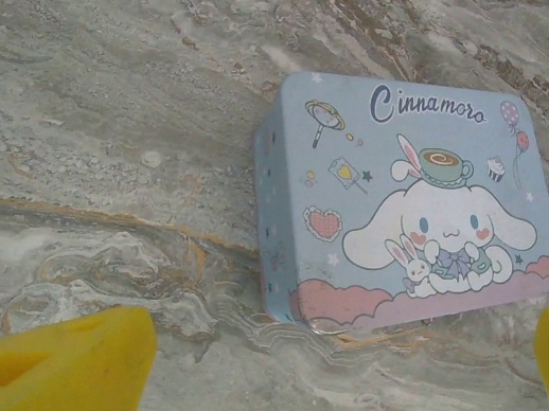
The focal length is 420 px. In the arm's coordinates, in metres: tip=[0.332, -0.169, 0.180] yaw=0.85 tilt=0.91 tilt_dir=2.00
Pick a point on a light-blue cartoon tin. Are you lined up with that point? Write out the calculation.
Light-blue cartoon tin: pixel (404, 210)
Where the gripper would land if lowered straight down: (203, 324)
Gap right in the image ≈ 0.084 m
Gap up in the image ≈ 0.057 m
Image right, in the arm's axes = (cos(yaw), sin(yaw)) = (cos(0.85), sin(0.85)) = (0.660, 0.751)
Image up, in the arm's axes = (-sin(yaw), cos(yaw)) = (-0.751, 0.660)
Move = gap right · image right + gap up · image up = 0.084 · (0.660, 0.751) + 0.057 · (-0.751, 0.660) = (0.013, 0.101) m
New position = tip + move = (0.332, -0.169) + (0.013, 0.101) = (0.345, -0.068) m
Length of the move = √(0.013² + 0.101²) = 0.102 m
Lined up (within 0.02 m)? 0.102 ≥ 0.02, so no
